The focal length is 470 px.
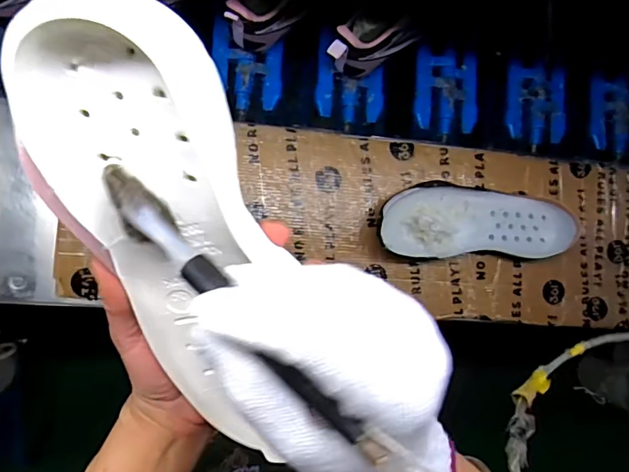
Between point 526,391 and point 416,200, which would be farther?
point 416,200

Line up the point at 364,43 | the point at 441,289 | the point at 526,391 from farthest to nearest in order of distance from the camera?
the point at 441,289 > the point at 364,43 > the point at 526,391

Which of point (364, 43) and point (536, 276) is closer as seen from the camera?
point (364, 43)

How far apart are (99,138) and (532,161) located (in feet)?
1.84

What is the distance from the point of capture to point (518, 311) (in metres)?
0.62

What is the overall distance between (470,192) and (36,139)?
50.6cm

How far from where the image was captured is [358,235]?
1.967ft

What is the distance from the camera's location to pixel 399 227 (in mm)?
572

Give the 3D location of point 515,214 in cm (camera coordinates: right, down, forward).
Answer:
(26.1, -2.8, 59.4)

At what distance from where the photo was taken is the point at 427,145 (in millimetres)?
592

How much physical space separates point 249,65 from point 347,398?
0.53 meters

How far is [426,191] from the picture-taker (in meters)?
0.58

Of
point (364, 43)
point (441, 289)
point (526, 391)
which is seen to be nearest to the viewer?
point (526, 391)

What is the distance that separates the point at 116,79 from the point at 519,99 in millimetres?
601

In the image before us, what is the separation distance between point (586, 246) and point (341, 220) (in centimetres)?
34.1

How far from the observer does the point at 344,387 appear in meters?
0.17

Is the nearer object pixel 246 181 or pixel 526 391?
pixel 526 391

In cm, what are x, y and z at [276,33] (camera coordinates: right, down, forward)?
(-4.5, -24.7, 57.3)

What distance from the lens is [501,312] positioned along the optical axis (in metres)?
0.62

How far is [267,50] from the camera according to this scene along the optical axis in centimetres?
60.3

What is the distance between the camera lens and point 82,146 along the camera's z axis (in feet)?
0.68

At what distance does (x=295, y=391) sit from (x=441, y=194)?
1.478ft

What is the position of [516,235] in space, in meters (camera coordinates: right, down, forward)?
(0.263, 0.000, 0.598)
